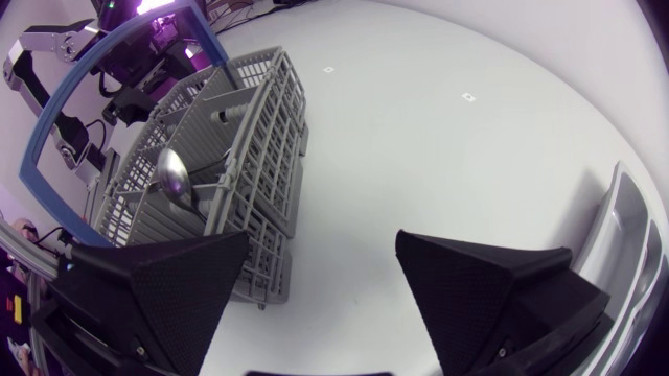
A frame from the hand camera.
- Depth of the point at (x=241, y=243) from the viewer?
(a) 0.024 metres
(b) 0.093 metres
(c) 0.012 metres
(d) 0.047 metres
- b
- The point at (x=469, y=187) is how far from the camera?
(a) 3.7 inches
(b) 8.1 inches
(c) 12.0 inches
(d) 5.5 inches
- b
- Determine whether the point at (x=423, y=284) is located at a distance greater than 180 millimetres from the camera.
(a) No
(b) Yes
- a
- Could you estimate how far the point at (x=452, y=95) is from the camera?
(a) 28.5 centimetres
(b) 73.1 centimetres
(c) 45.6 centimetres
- a
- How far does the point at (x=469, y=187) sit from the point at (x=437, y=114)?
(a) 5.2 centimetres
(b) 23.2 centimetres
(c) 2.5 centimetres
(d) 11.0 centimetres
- d
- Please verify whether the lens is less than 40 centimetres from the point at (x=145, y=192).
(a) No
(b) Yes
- b
